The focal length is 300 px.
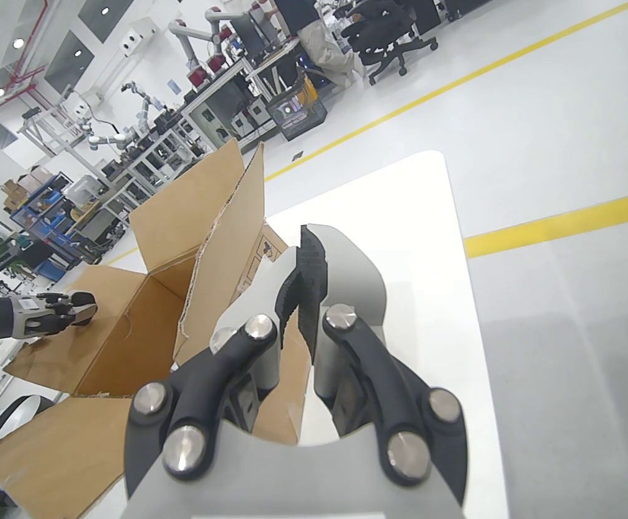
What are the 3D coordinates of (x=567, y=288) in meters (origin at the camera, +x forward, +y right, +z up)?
(0.869, 0.749, -0.088)

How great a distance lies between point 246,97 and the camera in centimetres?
359.0

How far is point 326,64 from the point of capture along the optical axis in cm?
284.7

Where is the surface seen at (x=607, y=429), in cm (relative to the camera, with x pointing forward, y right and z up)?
(63.6, 65.9, -38.3)

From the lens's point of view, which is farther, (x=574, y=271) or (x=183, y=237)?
(x=574, y=271)

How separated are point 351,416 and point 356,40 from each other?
3.308 metres

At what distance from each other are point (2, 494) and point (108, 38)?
253.53 inches

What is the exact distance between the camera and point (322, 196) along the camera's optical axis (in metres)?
0.690

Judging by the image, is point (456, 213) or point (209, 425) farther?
point (456, 213)

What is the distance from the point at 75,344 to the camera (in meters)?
0.454

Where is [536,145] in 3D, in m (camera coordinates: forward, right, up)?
(1.276, 0.980, 0.499)

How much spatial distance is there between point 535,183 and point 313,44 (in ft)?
7.973

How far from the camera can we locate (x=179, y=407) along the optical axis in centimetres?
6.7

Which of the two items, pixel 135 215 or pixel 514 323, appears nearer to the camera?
pixel 135 215

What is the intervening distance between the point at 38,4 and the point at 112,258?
4277 mm

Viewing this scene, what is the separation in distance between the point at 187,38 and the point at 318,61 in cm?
198.2

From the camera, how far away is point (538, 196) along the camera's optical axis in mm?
1117

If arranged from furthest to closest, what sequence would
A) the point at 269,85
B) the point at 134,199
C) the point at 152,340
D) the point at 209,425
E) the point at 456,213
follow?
the point at 134,199 → the point at 269,85 → the point at 152,340 → the point at 456,213 → the point at 209,425

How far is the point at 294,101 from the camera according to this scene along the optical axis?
9.495 ft

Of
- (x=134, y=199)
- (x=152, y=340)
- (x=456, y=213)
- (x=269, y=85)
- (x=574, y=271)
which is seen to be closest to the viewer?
(x=456, y=213)

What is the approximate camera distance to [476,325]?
0.320 m

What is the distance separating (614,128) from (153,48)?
6.205 meters

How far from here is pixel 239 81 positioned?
3.520m
